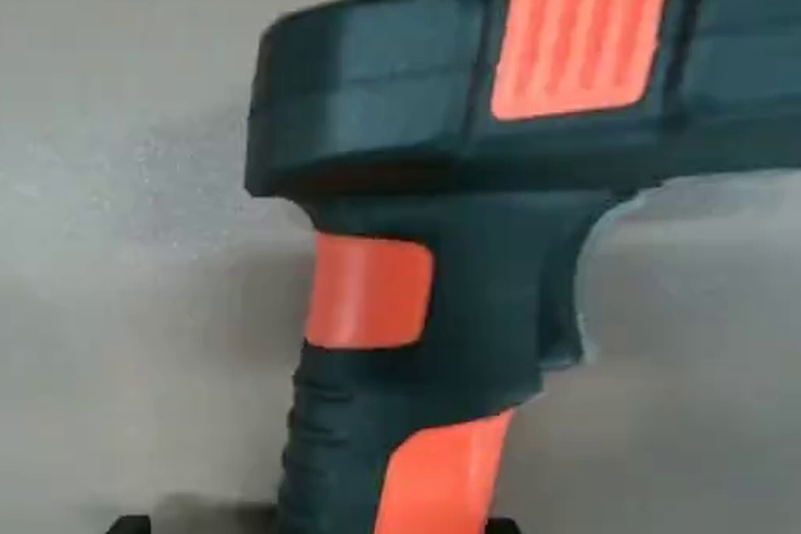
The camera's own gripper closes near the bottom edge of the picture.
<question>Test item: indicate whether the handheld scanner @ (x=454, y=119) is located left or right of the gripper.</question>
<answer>Right</answer>
